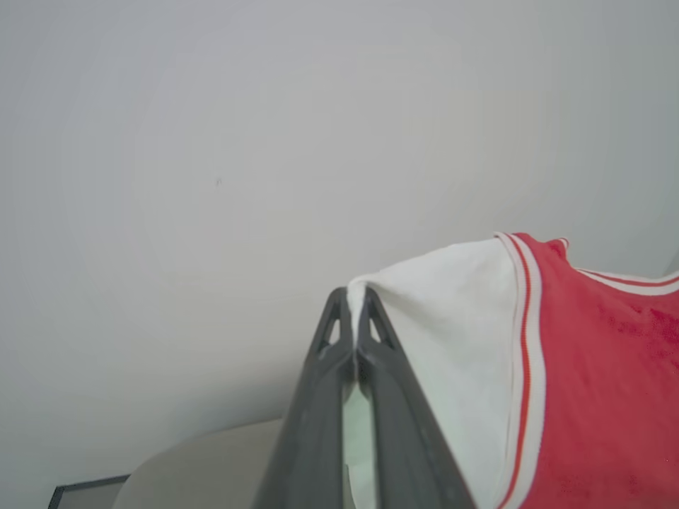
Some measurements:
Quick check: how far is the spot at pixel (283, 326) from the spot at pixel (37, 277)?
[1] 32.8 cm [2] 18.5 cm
1

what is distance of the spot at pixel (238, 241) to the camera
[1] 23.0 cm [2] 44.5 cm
2

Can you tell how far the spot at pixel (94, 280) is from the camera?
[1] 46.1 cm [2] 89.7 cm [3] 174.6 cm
1

